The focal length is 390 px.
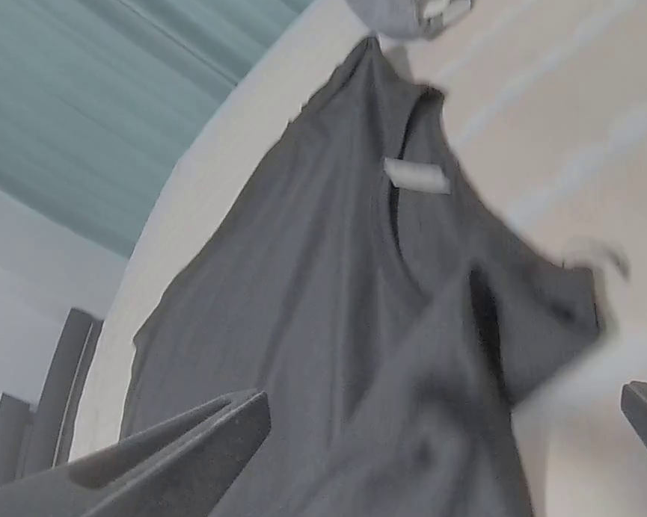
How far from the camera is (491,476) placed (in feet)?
0.381

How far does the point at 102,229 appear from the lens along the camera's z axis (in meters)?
2.507

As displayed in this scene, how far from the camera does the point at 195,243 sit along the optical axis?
619mm

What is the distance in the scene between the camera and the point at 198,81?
5.533ft

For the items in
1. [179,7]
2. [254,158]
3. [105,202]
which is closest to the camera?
[254,158]

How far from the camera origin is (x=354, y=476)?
16.8 cm

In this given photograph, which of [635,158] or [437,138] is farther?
[437,138]

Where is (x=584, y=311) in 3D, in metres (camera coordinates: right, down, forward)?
(0.085, 0.021, 0.110)

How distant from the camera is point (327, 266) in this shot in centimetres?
25.6

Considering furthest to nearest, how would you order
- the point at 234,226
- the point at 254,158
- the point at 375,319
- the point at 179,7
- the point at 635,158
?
the point at 179,7, the point at 254,158, the point at 234,226, the point at 375,319, the point at 635,158

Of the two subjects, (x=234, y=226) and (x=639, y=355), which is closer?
(x=639, y=355)

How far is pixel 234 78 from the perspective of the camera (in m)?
1.667

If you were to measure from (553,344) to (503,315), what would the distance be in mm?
25

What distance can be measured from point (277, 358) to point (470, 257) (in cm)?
15.8

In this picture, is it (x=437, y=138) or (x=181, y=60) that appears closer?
(x=437, y=138)

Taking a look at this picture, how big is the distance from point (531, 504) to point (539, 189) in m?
0.123

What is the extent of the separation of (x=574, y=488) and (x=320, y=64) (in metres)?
0.566

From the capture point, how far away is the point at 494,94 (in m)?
0.197

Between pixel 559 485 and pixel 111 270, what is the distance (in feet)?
9.661

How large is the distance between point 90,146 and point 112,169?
0.175 meters

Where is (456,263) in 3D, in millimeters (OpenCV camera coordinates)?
(59, 3, 167)

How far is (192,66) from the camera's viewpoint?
163.0 centimetres

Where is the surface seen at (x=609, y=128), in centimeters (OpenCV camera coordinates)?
(11.8, -5.3, 12.6)
